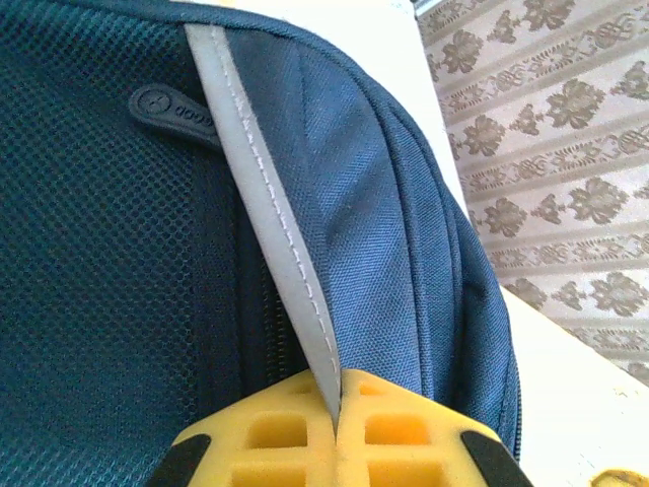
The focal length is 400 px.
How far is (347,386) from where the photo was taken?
79 millimetres

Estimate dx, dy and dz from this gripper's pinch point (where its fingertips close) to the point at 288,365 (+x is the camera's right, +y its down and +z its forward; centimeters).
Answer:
(-1.1, -0.6, -0.3)

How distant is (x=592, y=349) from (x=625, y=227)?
20.2 centimetres

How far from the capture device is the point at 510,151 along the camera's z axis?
0.629 metres

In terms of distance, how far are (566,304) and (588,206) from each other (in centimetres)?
16.3

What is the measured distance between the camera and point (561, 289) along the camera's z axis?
62.9 cm

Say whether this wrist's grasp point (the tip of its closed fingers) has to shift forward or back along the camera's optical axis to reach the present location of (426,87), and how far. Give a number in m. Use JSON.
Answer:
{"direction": "forward", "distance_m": 0.505}

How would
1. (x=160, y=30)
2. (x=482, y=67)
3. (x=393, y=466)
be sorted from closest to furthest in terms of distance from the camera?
(x=393, y=466), (x=160, y=30), (x=482, y=67)

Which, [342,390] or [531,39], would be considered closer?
[342,390]

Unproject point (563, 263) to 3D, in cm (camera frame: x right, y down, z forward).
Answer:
(37.0, 3.0, 61.7)

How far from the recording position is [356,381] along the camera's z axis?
3.21 inches

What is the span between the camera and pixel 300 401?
0.074 m

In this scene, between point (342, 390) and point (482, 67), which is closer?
point (342, 390)

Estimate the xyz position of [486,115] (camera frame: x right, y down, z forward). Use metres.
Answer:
(0.259, -0.211, 0.642)

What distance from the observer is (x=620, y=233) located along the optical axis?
55.3 cm

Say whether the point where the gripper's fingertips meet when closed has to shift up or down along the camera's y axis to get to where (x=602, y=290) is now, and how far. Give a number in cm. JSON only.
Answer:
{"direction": "down", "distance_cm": 3.5}

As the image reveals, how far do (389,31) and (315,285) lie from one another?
0.575 metres

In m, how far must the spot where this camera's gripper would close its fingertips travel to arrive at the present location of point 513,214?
0.642

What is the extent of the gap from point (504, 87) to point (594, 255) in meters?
0.289

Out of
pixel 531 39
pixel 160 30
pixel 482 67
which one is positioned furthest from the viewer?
pixel 482 67

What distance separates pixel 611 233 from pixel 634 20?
0.273 meters

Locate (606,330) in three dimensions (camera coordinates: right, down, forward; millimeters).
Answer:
(426, 131, 596)

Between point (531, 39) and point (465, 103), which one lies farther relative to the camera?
point (465, 103)

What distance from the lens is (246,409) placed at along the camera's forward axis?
7.1 cm

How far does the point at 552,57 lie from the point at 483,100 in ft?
0.365

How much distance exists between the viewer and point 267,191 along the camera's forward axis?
0.272 ft

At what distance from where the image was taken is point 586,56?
52.6cm
